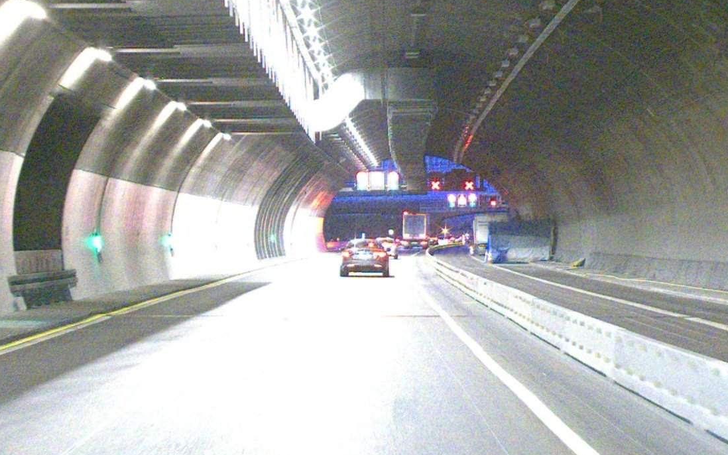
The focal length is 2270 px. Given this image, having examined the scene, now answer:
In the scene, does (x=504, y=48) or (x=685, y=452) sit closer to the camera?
(x=685, y=452)

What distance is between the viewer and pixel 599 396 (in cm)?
2155

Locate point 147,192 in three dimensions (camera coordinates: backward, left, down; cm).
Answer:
(-6336, 604, -99)

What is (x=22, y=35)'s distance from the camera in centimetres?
3533

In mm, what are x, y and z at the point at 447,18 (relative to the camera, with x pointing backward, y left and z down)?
(-70608, -2600, -6420)

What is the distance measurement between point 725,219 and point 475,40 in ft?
47.5

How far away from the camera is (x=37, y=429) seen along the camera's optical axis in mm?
17663

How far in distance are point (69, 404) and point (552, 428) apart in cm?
462

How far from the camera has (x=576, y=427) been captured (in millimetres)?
18161

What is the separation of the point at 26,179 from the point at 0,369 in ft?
56.5

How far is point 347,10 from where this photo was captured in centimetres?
6348

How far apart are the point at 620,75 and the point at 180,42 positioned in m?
29.1

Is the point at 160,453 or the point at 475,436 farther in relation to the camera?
the point at 475,436

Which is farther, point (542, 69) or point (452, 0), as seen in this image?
point (542, 69)

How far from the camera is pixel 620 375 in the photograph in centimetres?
2504

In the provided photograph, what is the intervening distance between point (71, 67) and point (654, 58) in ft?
80.5

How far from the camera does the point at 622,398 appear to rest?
2128cm

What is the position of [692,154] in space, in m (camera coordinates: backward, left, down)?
(-70.74, -10.24, -2.24)

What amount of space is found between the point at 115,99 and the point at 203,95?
40.0 ft

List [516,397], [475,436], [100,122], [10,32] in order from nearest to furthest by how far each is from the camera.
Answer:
1. [475,436]
2. [516,397]
3. [10,32]
4. [100,122]

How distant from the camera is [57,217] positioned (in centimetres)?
5123

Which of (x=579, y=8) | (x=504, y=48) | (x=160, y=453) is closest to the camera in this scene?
(x=160, y=453)

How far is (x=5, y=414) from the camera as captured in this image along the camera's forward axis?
760 inches
